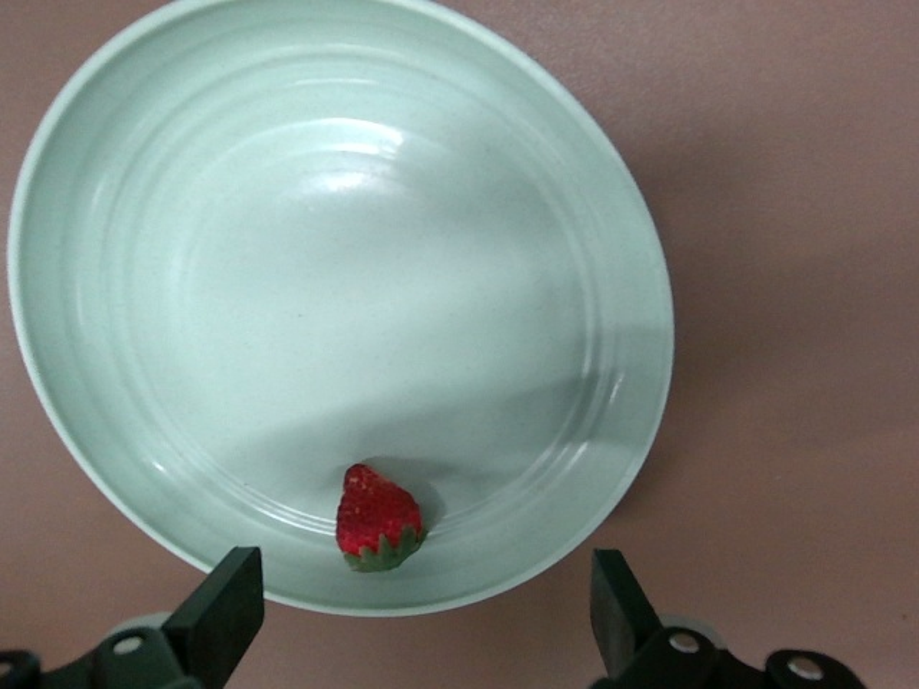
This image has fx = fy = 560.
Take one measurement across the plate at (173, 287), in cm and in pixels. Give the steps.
True size ~ 19.1 cm
Edges: (12, 308), (671, 308)
Size in the image = 671 - 12 = 659 px
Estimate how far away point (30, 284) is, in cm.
16.1
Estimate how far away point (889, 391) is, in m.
0.182
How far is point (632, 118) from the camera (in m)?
0.160
